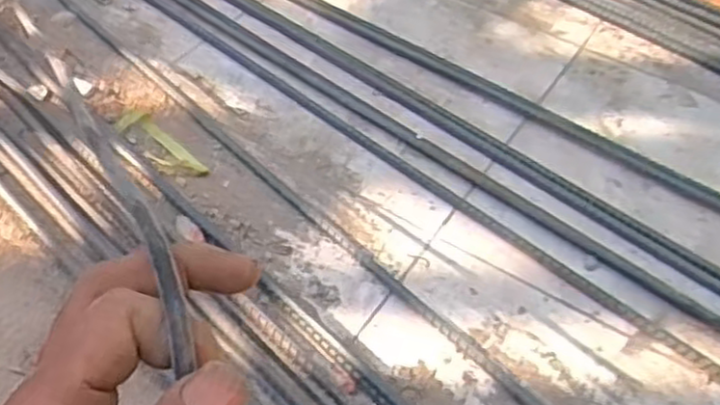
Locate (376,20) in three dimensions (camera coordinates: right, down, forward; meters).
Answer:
(0.022, -0.249, 1.014)

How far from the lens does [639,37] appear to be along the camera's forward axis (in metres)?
1.019

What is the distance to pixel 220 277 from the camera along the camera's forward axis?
0.792ft

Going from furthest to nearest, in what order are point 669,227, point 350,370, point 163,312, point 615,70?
point 615,70, point 669,227, point 350,370, point 163,312

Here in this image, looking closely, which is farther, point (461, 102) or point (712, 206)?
point (461, 102)

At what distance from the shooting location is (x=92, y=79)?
86.5 centimetres

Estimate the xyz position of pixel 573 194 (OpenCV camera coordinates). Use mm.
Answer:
(229, -9, 798)

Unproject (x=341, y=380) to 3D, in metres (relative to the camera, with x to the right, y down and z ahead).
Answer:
(-0.015, 0.149, 0.622)

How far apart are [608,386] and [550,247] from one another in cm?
15.3

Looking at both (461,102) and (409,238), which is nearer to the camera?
(409,238)

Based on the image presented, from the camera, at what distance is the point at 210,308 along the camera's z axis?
2.112ft

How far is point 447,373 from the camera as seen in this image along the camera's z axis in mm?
645

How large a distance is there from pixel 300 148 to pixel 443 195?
6.63 inches

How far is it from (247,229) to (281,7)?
0.406 metres

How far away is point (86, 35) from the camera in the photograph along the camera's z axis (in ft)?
3.066

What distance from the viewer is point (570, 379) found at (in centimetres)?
64.8

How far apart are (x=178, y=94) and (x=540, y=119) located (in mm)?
429

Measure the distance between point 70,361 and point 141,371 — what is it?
44.9 cm

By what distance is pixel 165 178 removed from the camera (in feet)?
2.511

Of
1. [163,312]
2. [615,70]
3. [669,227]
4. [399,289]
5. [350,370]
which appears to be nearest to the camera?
[163,312]

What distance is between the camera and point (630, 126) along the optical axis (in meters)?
0.892

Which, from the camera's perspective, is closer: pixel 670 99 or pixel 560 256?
pixel 560 256

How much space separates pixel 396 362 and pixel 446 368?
0.044 metres
